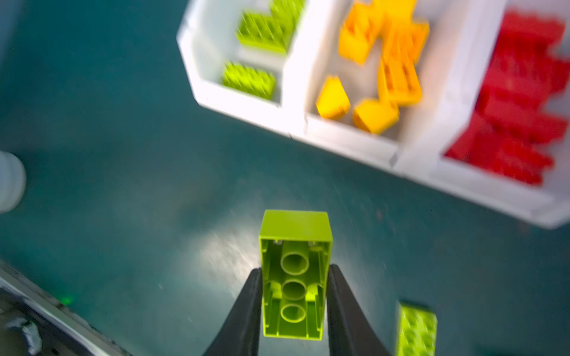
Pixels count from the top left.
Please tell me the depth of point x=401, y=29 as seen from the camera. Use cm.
19.8
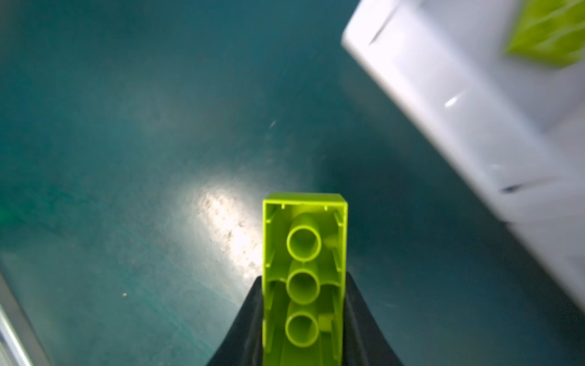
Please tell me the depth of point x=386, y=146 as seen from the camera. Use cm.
13.0
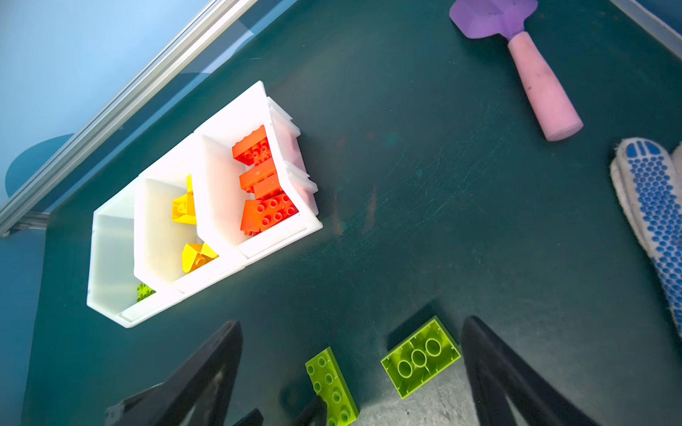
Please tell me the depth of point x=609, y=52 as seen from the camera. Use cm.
22.0
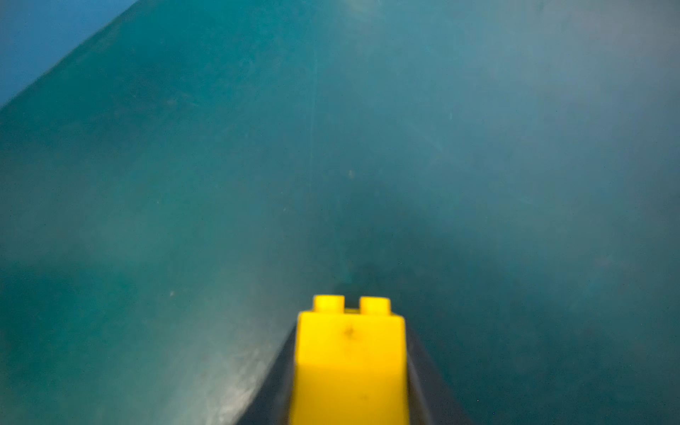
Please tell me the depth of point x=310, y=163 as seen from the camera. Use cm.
12.8
